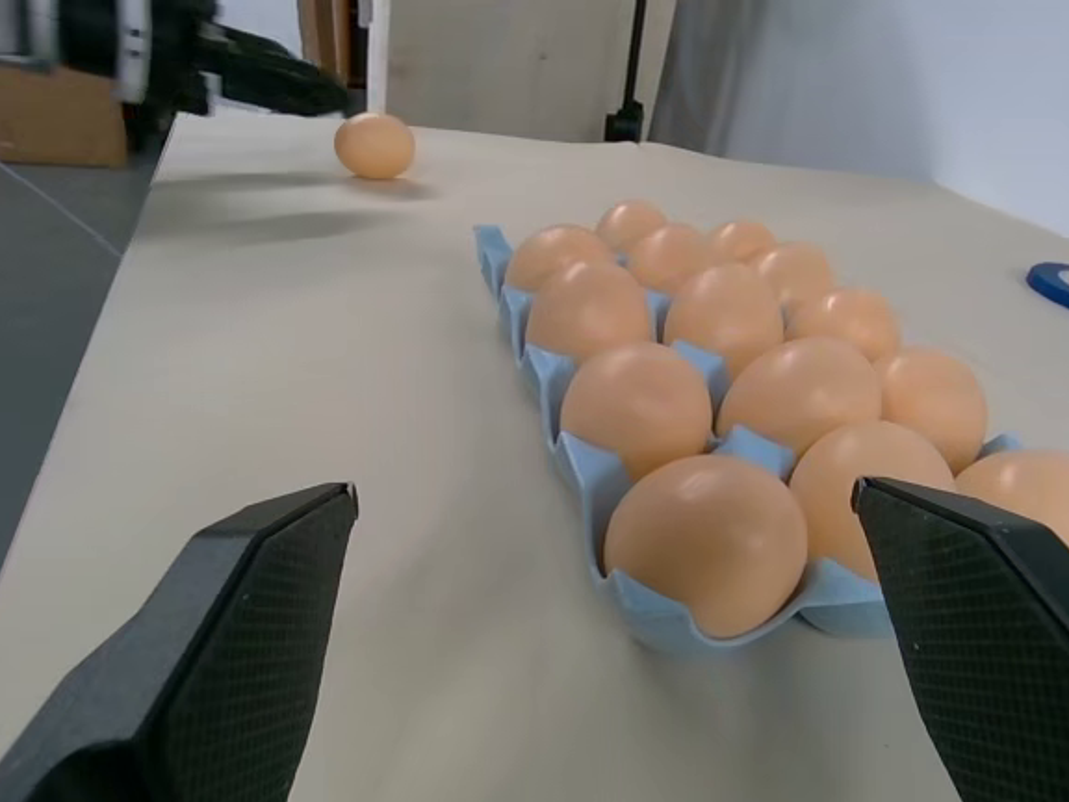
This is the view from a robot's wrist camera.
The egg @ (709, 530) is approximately 4.0 centimetres in width.
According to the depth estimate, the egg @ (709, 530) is 14.6 centimetres from the camera.
